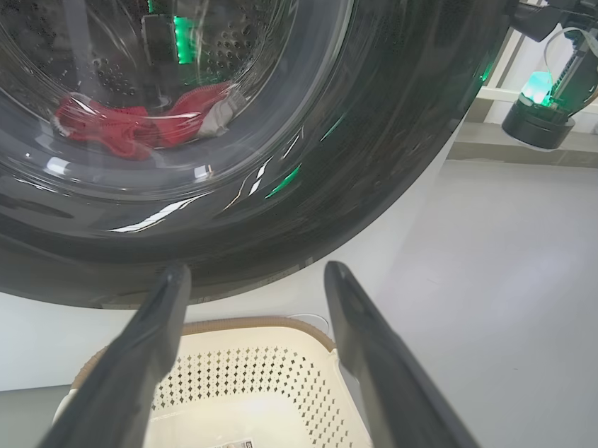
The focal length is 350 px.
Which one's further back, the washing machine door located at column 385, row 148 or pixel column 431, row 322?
pixel column 431, row 322
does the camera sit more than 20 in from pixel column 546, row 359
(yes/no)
yes
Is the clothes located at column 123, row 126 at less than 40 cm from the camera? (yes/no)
yes
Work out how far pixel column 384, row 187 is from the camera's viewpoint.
28.8 cm
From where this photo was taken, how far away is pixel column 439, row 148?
27.9 cm
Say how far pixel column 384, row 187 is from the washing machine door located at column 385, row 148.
3.2 cm
